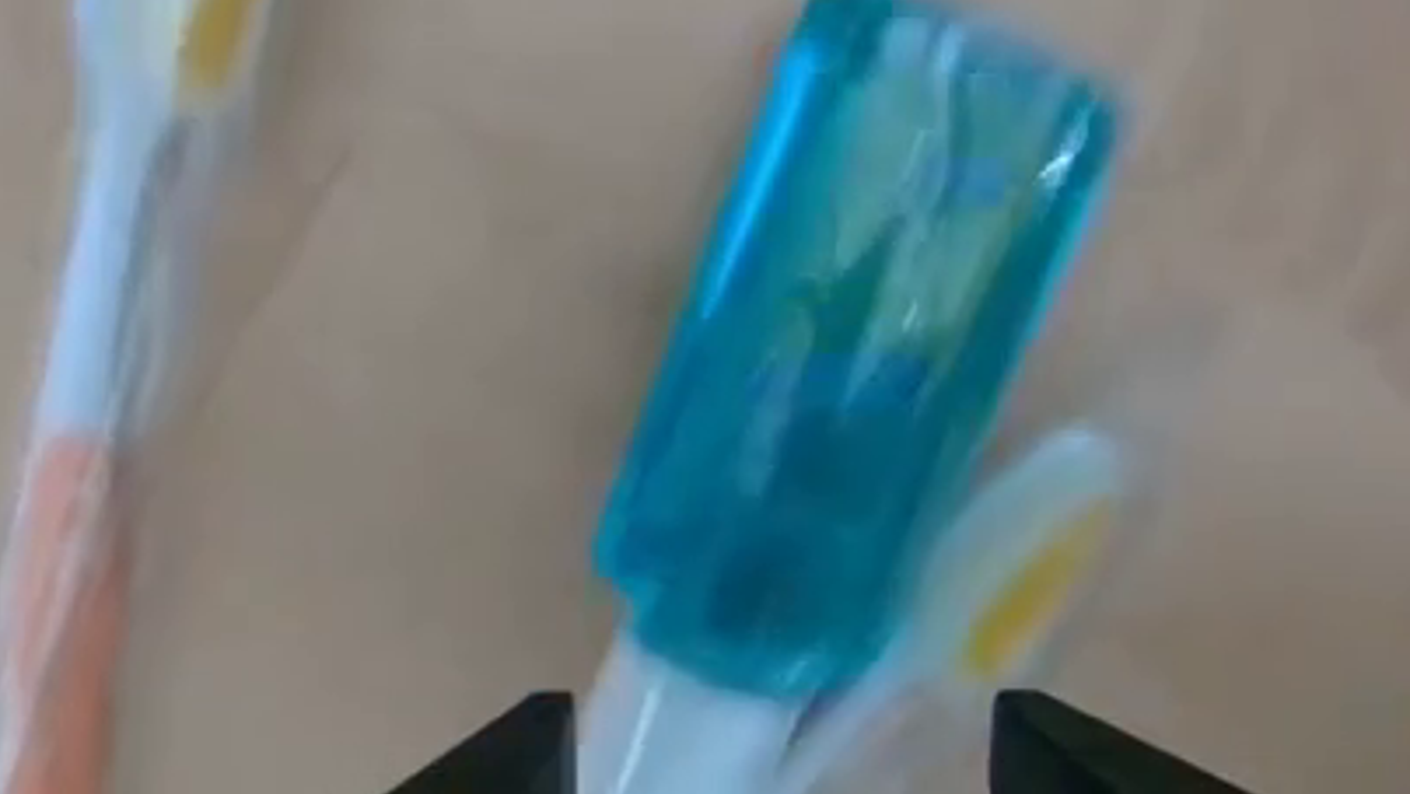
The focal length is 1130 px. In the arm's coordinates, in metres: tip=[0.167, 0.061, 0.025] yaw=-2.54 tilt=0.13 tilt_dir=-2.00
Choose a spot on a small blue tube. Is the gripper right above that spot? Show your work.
Small blue tube: pixel (844, 348)
Going straight down, the gripper lands at: (737, 631)
Gap right in the picture ≈ 0.012 m
Gap up in the picture ≈ 0.033 m
Picture right, in the arm's axes = (cos(yaw), sin(yaw)) = (cos(-2.54), sin(-2.54)) = (-0.824, -0.566)
Picture up, in the arm's axes = (-sin(yaw), cos(yaw)) = (0.566, -0.824)
Move = gap right × picture right + gap up × picture up = 0.012 × (-0.824, -0.566) + 0.033 × (0.566, -0.824) = (0.009, -0.034) m
New position = tip + move = (0.167, 0.061) + (0.009, -0.034) = (0.176, 0.027) m
Distance to move = √(0.009² + (-0.034)²) = 0.035 m
Lined up (within 0.02 m)? 0.035 ≥ 0.02, so no
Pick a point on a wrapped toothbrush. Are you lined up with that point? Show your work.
Wrapped toothbrush: pixel (970, 606)
Going straight down, the gripper lands at: (737, 631)
Gap right in the picture ≈ 0.033 m
Gap up in the picture ≈ -0.002 m
Picture right, in the arm's axes = (cos(yaw), sin(yaw)) = (cos(-2.54), sin(-2.54)) = (-0.824, -0.566)
Picture up, in the arm's axes = (-sin(yaw), cos(yaw)) = (0.566, -0.824)
Move = gap right × picture right + gap up × picture up = 0.033 × (-0.824, -0.566) + (-0.002) × (0.566, -0.824) = (-0.028, -0.017) m
New position = tip + move = (0.167, 0.061) + (-0.028, -0.017) = (0.139, 0.044) m
Distance to move = √((-0.028)² + (-0.017)²) = 0.033 m
Lined up (within 0.02 m)? 0.033 ≥ 0.02, so no
